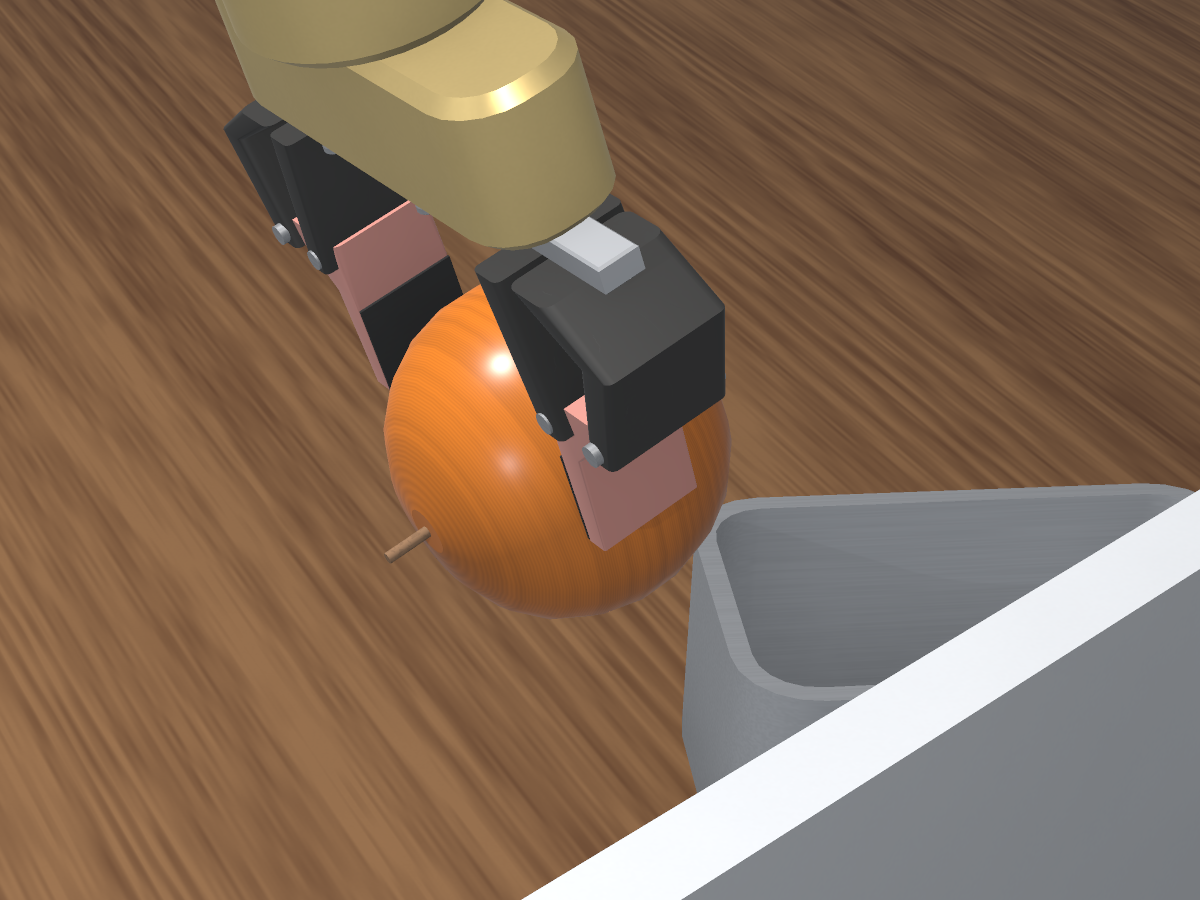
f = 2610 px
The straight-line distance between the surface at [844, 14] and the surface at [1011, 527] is 525 millimeters.
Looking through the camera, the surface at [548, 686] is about 735 millimeters away.
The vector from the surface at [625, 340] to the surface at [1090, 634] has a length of 111 millimeters.
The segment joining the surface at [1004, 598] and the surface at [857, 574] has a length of 44 millimeters.
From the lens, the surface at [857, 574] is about 716 millimeters away.
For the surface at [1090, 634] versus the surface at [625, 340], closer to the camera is the surface at [1090, 634].
